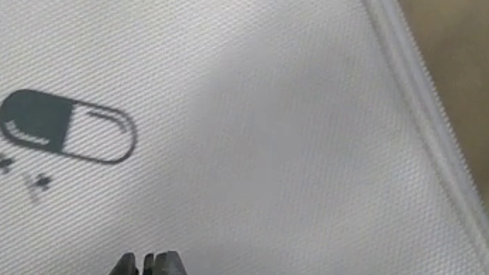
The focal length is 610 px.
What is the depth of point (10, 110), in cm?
15.7
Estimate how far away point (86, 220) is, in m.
0.157
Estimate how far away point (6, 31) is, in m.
0.161
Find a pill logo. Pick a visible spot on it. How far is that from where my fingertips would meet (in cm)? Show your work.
Where the fingertips would meet: pixel (153, 266), depth: about 14.8 cm
Pill logo: pixel (82, 130), depth: about 15.8 cm
Ahead = object depth - fingertip depth = 15.8 - 14.8 = 1.0 cm
Right of the fingertips: about -1.9 cm
Down from the fingertips: about -3.4 cm
Distance = sqrt(ahead^2 + right^2 + down^2) = sqrt(1.0^2 + (-1.9)^2 + (-3.4)^2) = 4.0 cm
